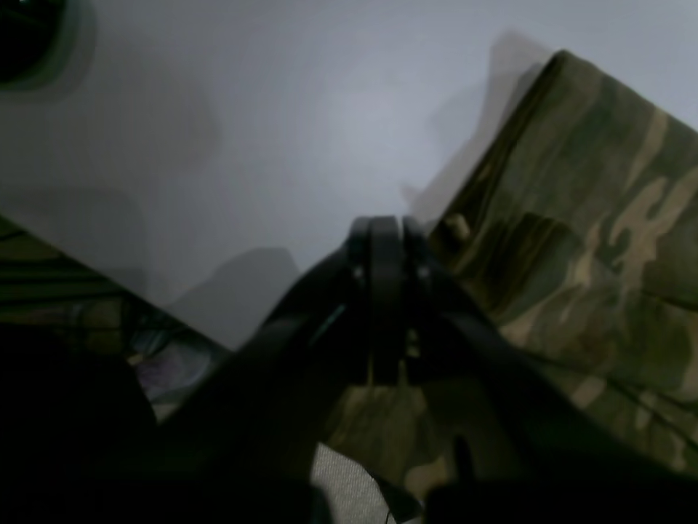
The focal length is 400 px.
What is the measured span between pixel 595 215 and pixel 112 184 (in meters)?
0.22

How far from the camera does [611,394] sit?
17.3cm

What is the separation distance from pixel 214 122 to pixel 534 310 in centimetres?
16.3

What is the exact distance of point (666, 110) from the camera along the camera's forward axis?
7.38 inches

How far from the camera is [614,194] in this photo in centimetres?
17.2

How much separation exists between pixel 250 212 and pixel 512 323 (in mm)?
124

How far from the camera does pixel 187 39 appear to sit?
0.19 m

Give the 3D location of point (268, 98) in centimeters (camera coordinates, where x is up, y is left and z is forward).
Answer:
(7.6, 3.7, 18.9)

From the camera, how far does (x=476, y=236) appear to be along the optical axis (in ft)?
0.54

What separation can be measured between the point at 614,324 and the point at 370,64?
16.2 centimetres

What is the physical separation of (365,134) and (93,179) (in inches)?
4.93

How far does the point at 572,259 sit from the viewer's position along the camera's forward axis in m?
0.15

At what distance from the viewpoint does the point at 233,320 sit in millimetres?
186

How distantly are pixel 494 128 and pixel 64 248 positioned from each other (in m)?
0.21

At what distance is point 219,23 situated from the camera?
0.19 meters

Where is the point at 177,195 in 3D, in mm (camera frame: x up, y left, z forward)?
(30, 78, 188)

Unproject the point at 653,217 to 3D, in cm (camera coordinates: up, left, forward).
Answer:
(2.1, -14.2, 17.2)

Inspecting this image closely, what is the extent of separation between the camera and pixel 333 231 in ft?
0.61
